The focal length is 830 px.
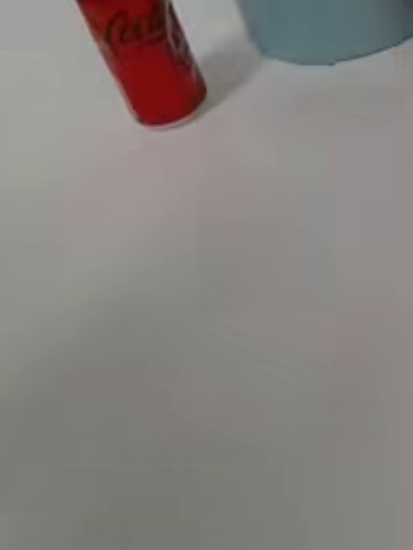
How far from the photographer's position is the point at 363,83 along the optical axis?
0.486 metres

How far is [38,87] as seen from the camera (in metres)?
0.620

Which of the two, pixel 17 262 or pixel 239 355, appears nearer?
pixel 239 355

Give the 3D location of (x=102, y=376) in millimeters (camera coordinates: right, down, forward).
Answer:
(-47, 45, 395)

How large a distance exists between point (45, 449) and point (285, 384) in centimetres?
10.9

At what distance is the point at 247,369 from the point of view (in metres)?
0.367

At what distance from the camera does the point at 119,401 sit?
0.381 metres

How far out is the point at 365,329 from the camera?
35.9 centimetres

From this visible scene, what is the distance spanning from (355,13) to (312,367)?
0.239m

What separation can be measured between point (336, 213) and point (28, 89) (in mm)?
306

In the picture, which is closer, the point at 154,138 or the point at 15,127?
the point at 154,138

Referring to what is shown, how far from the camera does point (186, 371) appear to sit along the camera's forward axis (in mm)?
379

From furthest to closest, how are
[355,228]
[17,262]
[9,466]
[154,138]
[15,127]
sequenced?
[15,127] > [154,138] > [17,262] > [355,228] > [9,466]

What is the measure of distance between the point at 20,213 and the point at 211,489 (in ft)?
0.794

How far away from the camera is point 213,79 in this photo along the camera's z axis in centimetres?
54.6

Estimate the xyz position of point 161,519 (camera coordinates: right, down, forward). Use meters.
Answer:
(-0.016, 0.093, 0.332)

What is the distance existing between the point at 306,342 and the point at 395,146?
0.133m

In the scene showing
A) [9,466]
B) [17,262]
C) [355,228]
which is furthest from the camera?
[17,262]

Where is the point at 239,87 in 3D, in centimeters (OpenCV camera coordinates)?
(2.1, -12.1, 52.7)

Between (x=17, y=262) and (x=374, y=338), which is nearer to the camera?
(x=374, y=338)

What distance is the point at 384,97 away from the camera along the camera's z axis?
46.8cm

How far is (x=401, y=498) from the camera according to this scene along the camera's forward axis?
302 mm

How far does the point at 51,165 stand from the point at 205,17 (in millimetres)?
174
